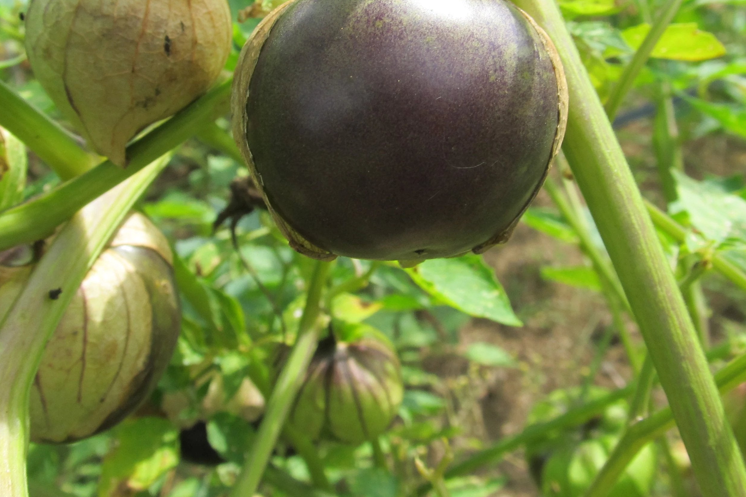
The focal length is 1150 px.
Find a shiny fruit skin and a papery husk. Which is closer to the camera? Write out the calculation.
Shiny fruit skin: pixel (399, 116), depth ~ 18.4 cm
Papery husk: pixel (84, 337), depth ~ 23.9 cm
Compare the depths: 18.4 < 23.9
Closer to the camera: shiny fruit skin
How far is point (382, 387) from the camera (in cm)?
32.3
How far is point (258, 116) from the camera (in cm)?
19.5
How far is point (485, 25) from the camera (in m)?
0.189
